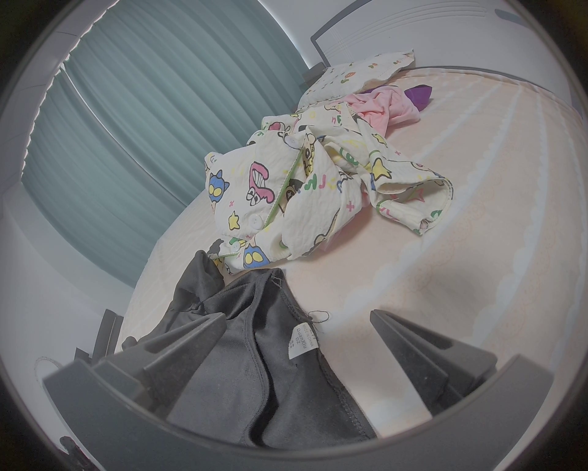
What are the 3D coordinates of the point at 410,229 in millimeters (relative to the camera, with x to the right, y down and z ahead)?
(101, -5, 118)

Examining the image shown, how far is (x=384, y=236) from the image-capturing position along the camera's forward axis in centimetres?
13.0

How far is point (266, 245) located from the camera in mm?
144

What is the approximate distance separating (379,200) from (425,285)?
0.264ft

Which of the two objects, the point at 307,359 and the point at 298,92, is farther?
the point at 298,92

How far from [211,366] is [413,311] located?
0.664 ft

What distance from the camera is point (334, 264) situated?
0.14 m

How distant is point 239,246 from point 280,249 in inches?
3.41

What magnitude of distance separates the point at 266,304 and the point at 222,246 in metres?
0.12

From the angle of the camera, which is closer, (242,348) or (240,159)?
(242,348)

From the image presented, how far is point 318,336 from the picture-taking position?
11.1 cm

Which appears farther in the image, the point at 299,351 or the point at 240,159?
the point at 240,159

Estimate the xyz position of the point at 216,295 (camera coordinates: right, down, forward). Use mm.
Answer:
(-82, 64, 154)

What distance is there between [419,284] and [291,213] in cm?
11.0

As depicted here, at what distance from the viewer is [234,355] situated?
0.13m

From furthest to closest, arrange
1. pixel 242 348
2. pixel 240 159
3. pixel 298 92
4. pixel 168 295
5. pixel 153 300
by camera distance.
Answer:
pixel 298 92
pixel 153 300
pixel 168 295
pixel 240 159
pixel 242 348

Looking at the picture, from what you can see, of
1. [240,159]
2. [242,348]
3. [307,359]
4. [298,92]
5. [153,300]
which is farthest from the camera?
[298,92]

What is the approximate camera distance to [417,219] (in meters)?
0.11

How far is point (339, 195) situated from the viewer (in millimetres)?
119

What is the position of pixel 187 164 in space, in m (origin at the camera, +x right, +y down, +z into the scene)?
(-0.939, -0.633, 1.173)

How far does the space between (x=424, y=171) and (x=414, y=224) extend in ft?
0.16

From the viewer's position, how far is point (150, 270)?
0.64 m

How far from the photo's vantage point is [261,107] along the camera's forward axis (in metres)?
1.12
